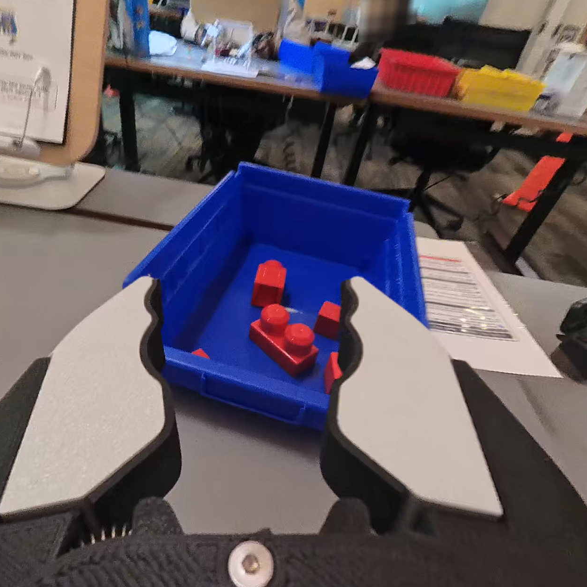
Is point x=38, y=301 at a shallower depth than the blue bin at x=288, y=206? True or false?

true

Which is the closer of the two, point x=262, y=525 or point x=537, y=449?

point x=537, y=449

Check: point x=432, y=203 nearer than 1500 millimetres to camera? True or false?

false

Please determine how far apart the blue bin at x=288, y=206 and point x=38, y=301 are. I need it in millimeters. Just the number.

309

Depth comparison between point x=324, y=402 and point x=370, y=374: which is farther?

point x=324, y=402

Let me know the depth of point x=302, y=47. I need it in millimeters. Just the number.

1704

